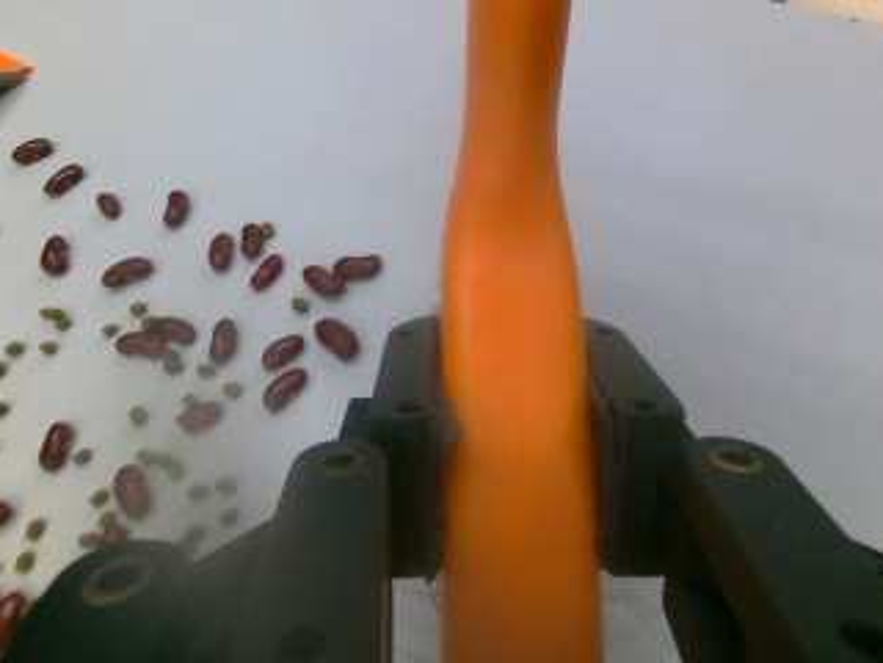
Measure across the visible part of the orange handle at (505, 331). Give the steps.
Real size ≈ 2.0 cm
Edges: (442, 332), (580, 331)
Apparent size = √((580 - 442)² + (332 - 331)²) = 138 px
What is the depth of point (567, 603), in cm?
7.4
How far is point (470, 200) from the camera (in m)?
0.096
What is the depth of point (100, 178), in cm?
23.4
